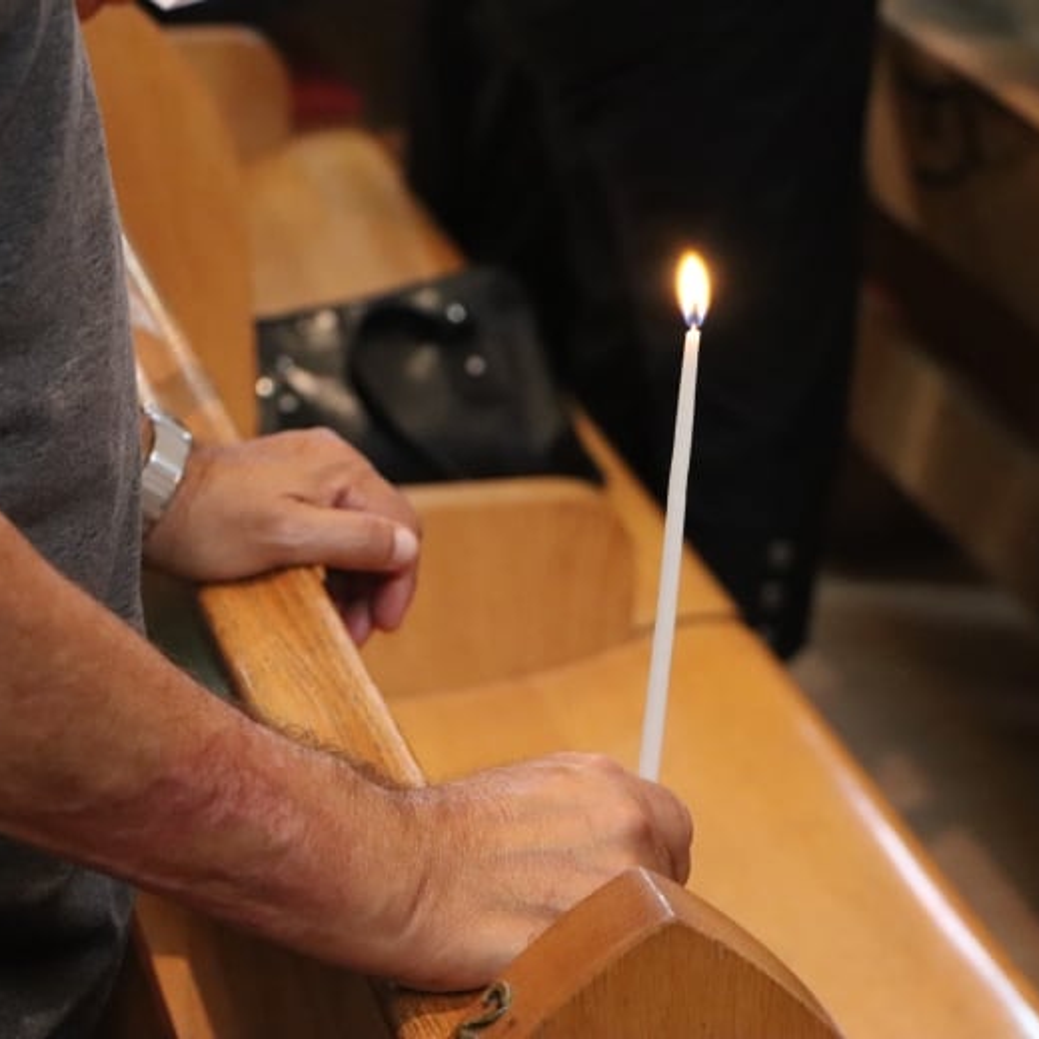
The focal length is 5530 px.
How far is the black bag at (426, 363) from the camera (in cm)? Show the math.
Edges: (257, 400), (564, 395)
True size ≈ 20.1 cm
Apparent size = sqrt((564 - 257)^2 + (400 - 395)^2) = 307 px
Depth = focal length * true size / apparent size = 5530 * 20.1 / 307 = 362.1 cm
